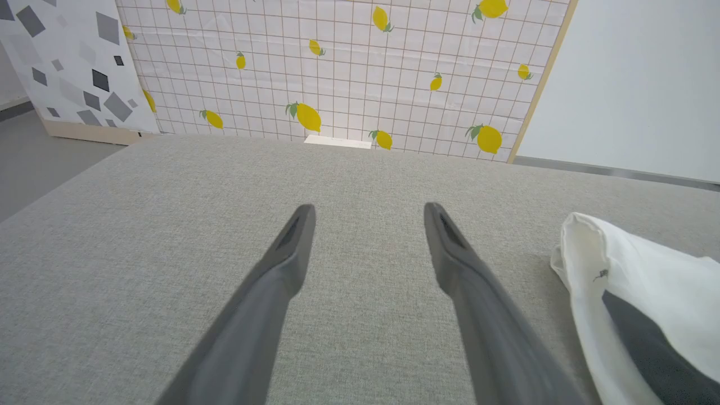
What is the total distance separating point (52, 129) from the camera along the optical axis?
1.011 meters

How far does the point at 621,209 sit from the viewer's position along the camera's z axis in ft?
1.047

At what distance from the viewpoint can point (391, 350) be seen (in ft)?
0.574

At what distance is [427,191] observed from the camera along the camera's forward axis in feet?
1.038

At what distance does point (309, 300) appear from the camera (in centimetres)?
20.0

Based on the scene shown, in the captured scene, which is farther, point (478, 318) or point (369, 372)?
point (369, 372)

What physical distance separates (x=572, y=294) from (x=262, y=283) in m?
0.219

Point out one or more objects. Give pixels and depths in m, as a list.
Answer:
- lemon-print grid (349, 73): 0.788 m

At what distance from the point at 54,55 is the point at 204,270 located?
46.23 inches

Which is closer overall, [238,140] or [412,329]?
[412,329]

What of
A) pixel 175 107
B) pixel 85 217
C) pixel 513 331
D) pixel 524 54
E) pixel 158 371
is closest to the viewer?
pixel 513 331

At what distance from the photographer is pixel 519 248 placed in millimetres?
251

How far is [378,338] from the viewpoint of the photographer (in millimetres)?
181

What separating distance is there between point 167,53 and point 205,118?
8.30 inches

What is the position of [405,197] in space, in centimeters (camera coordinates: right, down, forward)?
(5.1, 0.4, 30.6)

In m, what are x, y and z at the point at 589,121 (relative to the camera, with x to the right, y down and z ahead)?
(0.799, -0.250, 0.939)

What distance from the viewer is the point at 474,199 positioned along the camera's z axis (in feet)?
1.011

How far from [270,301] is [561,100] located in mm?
1144
